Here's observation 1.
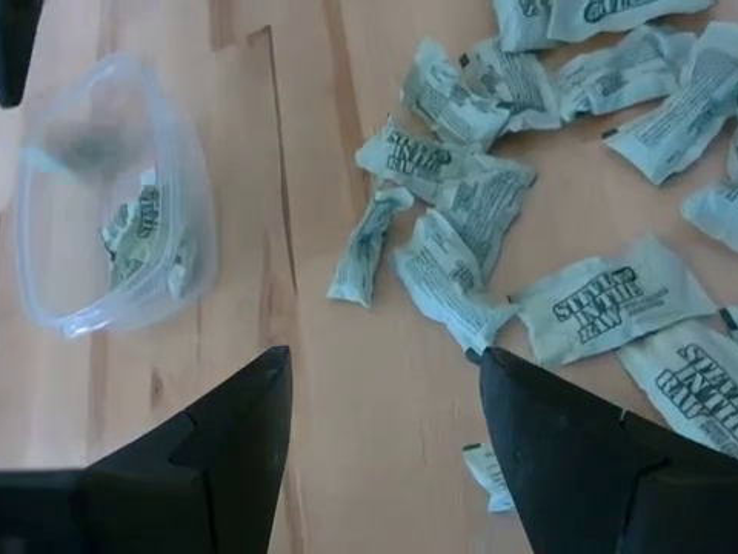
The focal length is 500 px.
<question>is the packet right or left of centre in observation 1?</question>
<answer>right</answer>
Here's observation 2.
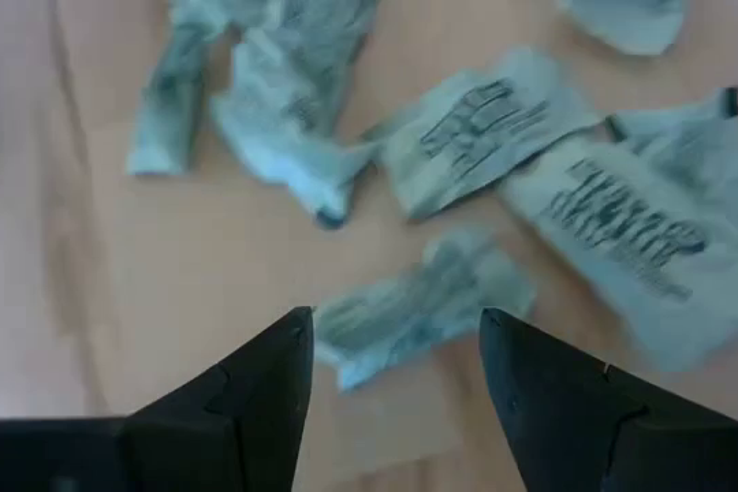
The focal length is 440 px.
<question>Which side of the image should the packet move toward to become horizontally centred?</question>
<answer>left</answer>
